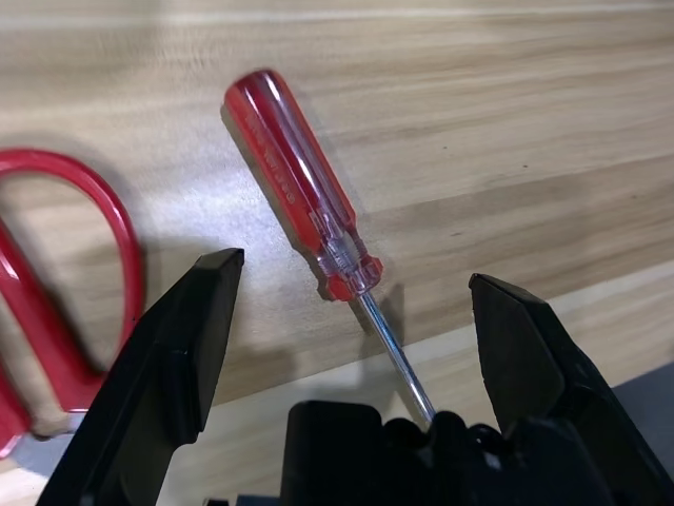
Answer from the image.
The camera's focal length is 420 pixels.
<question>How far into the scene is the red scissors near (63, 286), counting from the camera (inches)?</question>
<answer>5.6 in</answer>
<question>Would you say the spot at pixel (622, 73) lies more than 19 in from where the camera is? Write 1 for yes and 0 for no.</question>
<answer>0</answer>
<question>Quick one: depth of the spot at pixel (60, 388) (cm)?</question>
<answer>13.8 cm</answer>
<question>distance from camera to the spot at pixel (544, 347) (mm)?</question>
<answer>85 mm</answer>
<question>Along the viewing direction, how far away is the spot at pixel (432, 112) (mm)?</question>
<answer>185 mm</answer>
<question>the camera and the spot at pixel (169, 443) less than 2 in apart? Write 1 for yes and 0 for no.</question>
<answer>0</answer>
